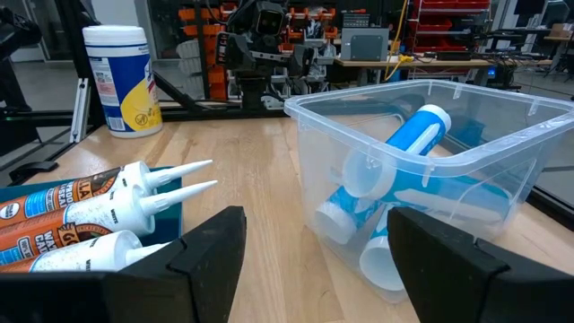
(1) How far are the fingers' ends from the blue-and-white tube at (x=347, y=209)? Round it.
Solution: About 17 centimetres
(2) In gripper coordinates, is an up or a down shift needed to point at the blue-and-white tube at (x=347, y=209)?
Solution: Down
